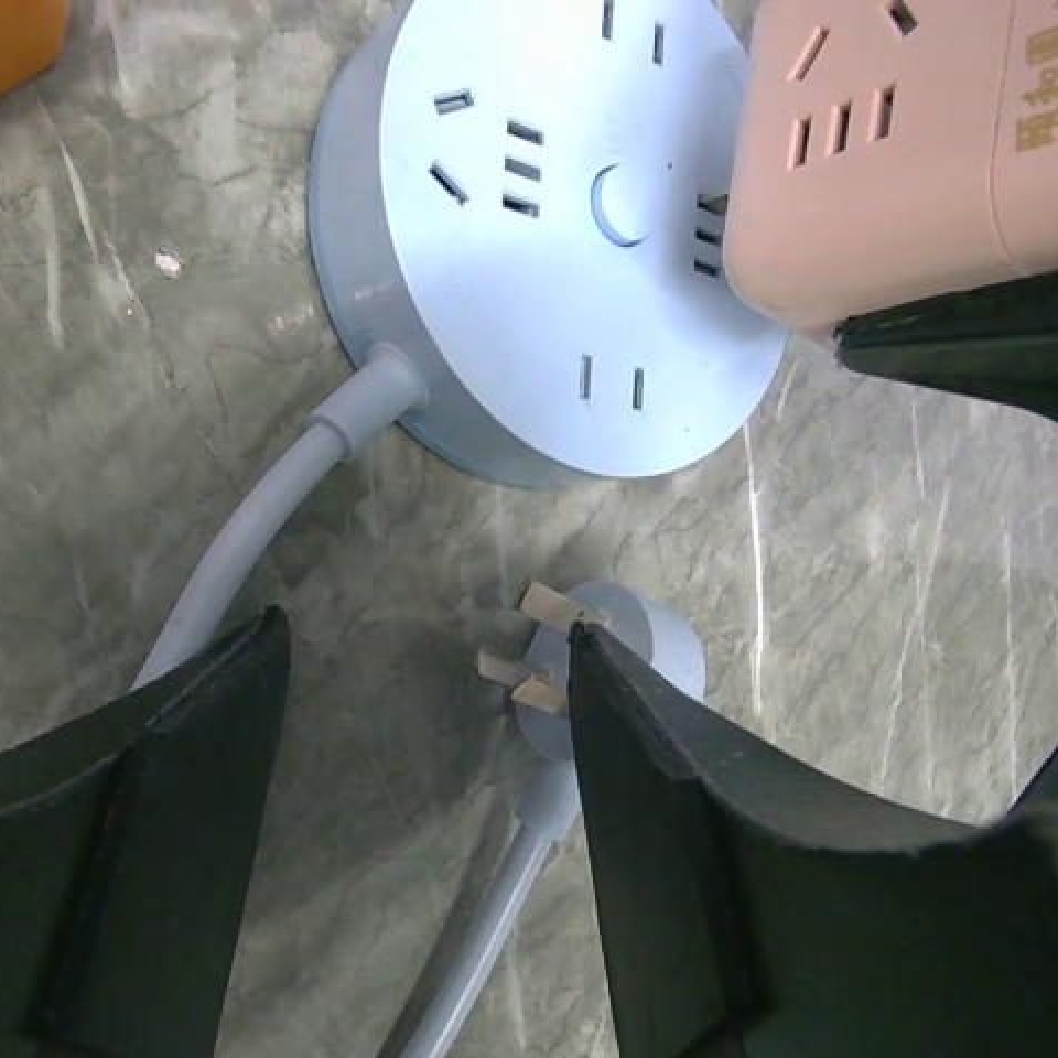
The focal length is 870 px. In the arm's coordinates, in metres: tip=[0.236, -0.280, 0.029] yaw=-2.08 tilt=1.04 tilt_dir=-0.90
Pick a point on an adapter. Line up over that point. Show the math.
Adapter: at (937, 144)
Going straight down, the gripper lands at: (375, 630)
Offset right in the image ≈ 0.035 m
Offset up in the image ≈ 0.068 m
Image right, in the arm's axes = (cos(yaw), sin(yaw)) = (cos(-2.08), sin(-2.08)) = (-0.487, -0.873)
Image up, in the arm's axes = (-sin(yaw), cos(yaw)) = (0.873, -0.487)
Move = offset right × image right + offset up × image up = 0.035 × (-0.487, -0.873) + 0.068 × (0.873, -0.487) = (0.042, -0.064) m
Goal = tip + move = (0.236, -0.280) + (0.042, -0.064) = (0.278, -0.344) m
Distance to move = √(0.042² + (-0.064)²) = 0.077 m
Already lined up (within 0.02 m)? 0.077 ≥ 0.02, so no
